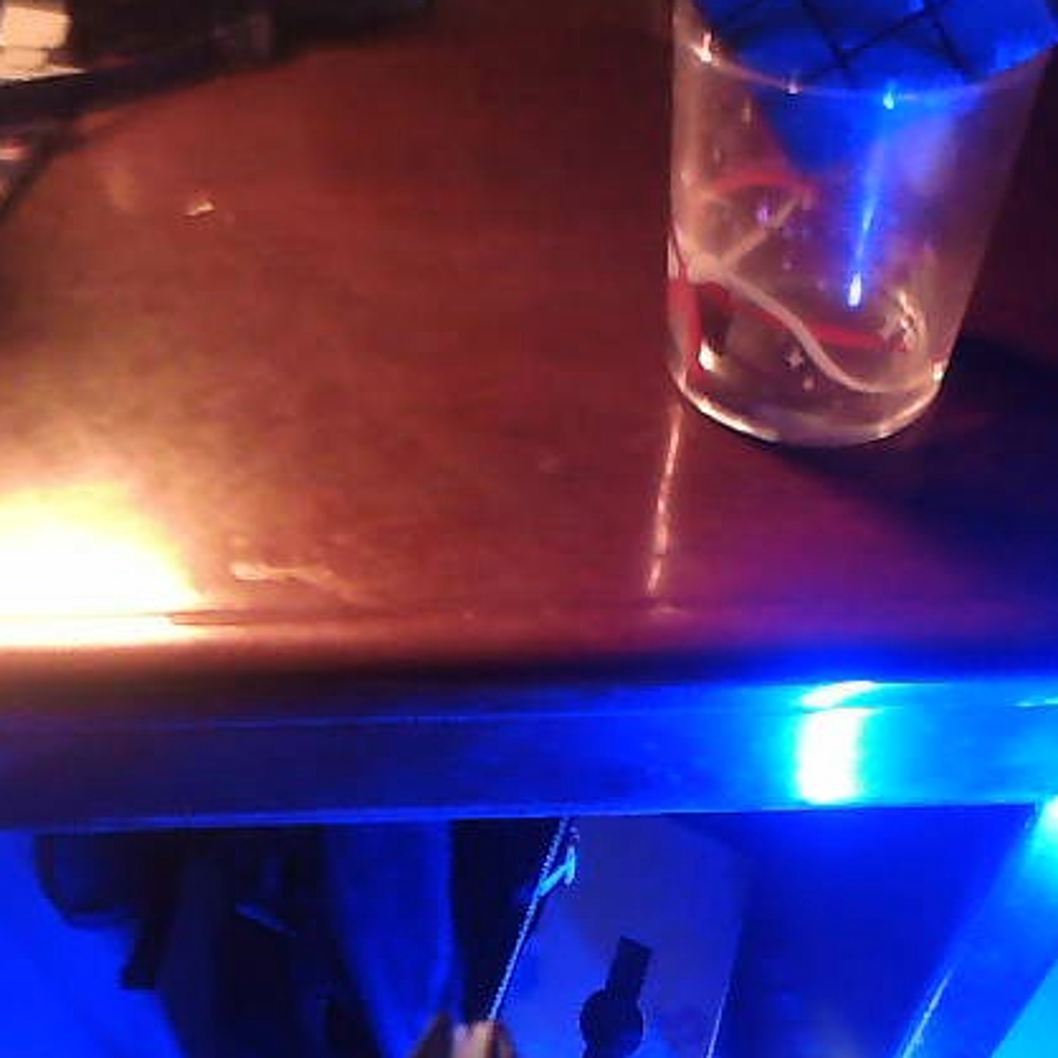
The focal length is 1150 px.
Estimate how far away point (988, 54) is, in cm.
22.1
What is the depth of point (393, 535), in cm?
26.8
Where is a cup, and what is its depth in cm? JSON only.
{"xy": [839, 196], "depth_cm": 24.3}
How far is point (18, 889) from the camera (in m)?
1.01
